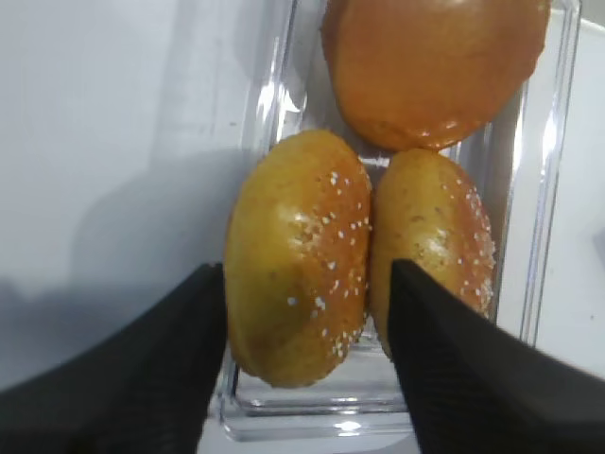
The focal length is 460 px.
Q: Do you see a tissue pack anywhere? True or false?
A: False
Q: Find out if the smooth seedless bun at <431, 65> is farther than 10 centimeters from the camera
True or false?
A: True
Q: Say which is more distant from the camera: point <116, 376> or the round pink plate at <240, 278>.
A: I don't see any round pink plate in this image.
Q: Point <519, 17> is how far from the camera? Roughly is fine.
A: Approximately 19 centimeters
